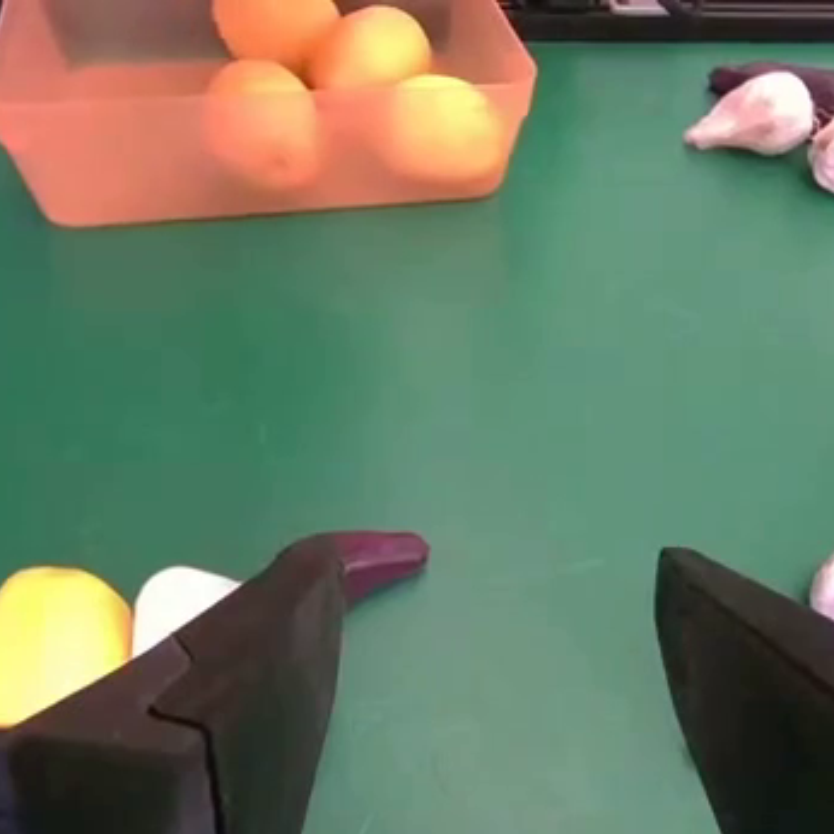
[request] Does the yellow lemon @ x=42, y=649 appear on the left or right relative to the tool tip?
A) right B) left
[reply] B
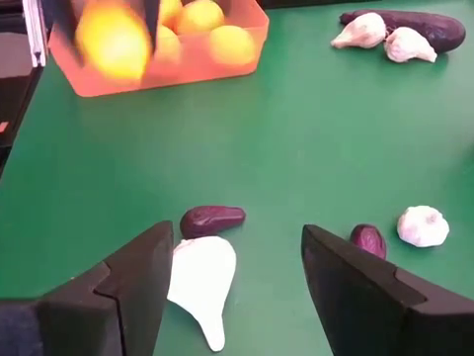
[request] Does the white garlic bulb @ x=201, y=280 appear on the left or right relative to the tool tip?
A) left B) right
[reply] A
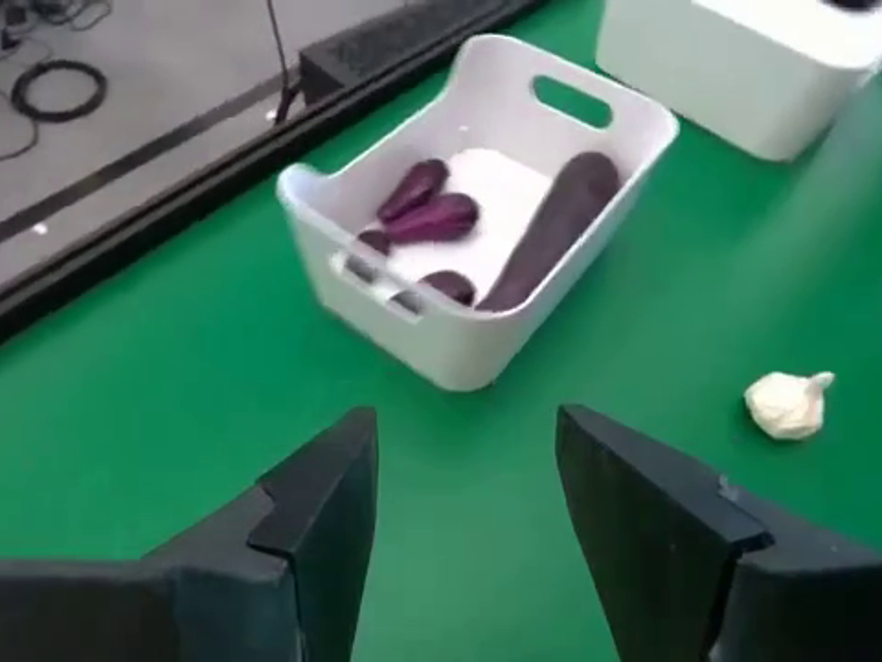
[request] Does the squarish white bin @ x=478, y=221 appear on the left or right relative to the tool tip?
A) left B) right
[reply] B
